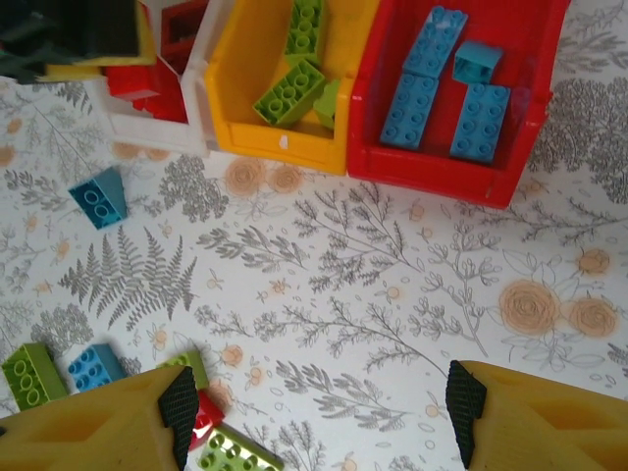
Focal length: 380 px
Please give the horizontal and the vertical move that line up the jaws with the lime green lego at (288,100). Use centimetres. Answer in JSON. Use signs: + is right and up. -> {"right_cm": -2.4, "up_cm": 3.6}
